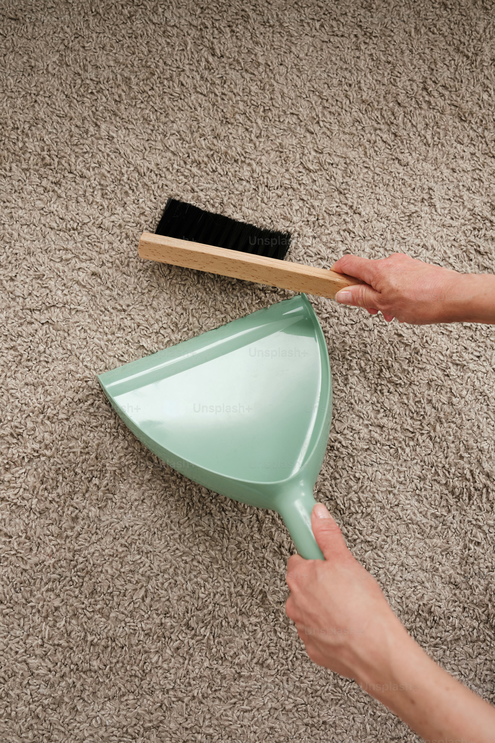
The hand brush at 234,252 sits 61.6 centimetres from the camera.
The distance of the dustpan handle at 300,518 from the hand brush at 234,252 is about 25.9 centimetres.
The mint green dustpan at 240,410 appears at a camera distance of 61.7 centimetres.
